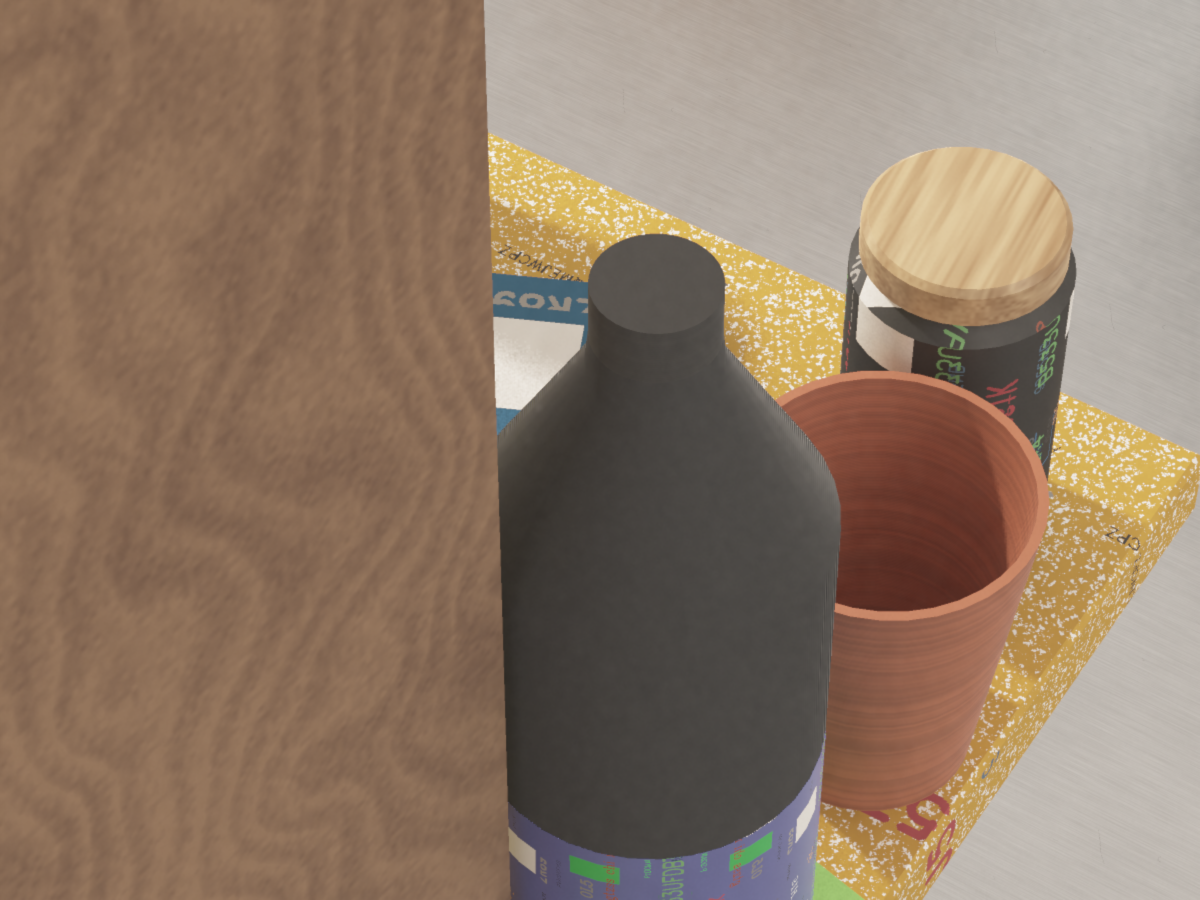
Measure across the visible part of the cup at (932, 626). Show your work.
Physical span ≈ 12.4 cm
Edge pixels: (903, 372), (950, 778)
Apparent span = √((950 - 903)² + (778 - 372)²) = 409 px
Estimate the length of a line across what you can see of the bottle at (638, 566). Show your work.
Physical span ≈ 7.8 cm
Edge pixels: (501, 566), (837, 566)
Apparent span = 837 - 501 = 336 px
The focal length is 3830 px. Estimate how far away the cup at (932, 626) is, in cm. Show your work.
Depth = focal length × physical span / apparent span = 3830 × 12.4 / 409 = 116.1 cm
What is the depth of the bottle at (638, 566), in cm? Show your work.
Depth = focal length × physical span / apparent span = 3830 × 7.8 / 336 = 88.9 cm
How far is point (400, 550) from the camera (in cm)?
81.2
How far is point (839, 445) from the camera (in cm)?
110.5
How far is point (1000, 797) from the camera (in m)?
1.921
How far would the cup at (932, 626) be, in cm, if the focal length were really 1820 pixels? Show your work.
Depth = focal length × physical span / apparent span = 1820 × 12.4 / 409 = 55.2 cm
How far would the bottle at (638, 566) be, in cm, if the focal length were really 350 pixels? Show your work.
Depth = focal length × physical span / apparent span = 350 × 7.8 / 336 = 8.1 cm
